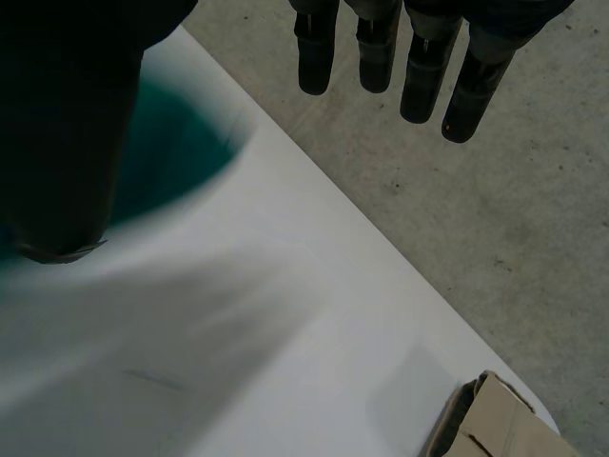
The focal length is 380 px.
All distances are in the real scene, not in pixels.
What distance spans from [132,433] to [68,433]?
0.029 m

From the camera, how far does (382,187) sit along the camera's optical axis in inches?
25.60

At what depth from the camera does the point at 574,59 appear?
505mm

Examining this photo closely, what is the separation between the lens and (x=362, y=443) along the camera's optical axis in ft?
0.921

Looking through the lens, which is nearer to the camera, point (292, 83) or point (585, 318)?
point (585, 318)

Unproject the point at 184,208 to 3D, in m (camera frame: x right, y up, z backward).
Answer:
(-0.106, 0.015, -0.339)

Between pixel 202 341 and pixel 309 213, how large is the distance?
286 millimetres

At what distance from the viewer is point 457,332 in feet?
1.856

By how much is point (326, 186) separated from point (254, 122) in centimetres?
16.3

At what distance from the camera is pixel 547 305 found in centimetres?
57.4

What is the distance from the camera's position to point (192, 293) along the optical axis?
0.909ft

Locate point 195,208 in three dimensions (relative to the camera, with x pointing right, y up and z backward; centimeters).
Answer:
(-9.8, 1.5, -35.0)

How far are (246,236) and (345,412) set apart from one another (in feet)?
0.597

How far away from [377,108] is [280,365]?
0.481 m

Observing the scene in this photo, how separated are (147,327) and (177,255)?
7.2 centimetres

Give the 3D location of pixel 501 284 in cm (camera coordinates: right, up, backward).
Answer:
(32.1, -9.4, -59.6)

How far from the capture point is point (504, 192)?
0.571 metres

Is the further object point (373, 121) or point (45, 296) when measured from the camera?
point (373, 121)

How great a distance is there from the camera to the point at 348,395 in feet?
1.010

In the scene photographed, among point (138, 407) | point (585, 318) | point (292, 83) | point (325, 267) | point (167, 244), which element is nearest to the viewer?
point (138, 407)

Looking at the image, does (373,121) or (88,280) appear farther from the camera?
(373,121)

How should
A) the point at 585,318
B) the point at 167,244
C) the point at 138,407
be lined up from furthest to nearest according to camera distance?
the point at 585,318
the point at 167,244
the point at 138,407

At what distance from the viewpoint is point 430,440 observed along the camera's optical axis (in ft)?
1.093
